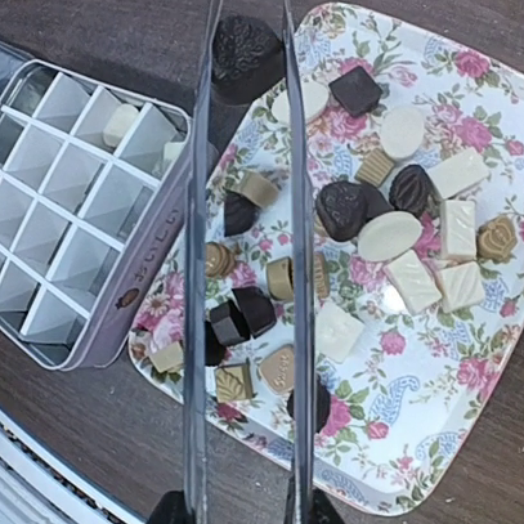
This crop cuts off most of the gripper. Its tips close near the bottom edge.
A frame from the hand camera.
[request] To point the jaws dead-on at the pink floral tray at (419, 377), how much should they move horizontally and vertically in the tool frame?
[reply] right: 10.6cm, down: 6.6cm
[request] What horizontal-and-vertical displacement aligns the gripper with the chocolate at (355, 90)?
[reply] right: 7.3cm, up: 9.2cm
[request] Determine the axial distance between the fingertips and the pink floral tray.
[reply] 13.4cm
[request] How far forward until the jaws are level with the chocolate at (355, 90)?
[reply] 22.0cm
